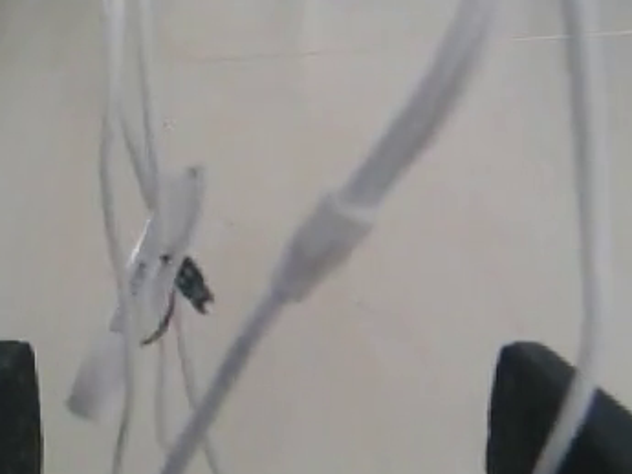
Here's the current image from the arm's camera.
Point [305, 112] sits 69.0 cm from the camera.
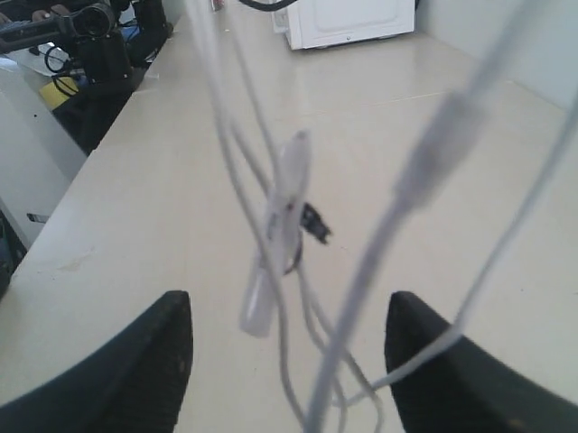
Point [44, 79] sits 114.6 cm from the camera.
